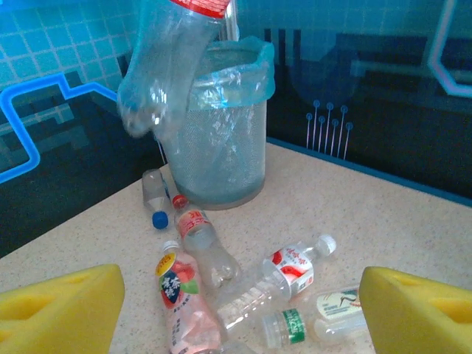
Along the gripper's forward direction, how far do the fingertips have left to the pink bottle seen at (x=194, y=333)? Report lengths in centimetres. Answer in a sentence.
The gripper's remaining advance to be level with the pink bottle seen at (x=194, y=333) is 15.5 cm.

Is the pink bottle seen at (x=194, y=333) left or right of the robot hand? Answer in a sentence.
To reach the pink bottle seen at (x=194, y=333), the hand has to go left.

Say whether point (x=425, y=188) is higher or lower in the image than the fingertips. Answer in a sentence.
In the image, point (x=425, y=188) appears higher than the fingertips.

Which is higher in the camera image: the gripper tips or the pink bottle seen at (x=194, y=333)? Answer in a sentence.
The gripper tips are higher in the camera image.

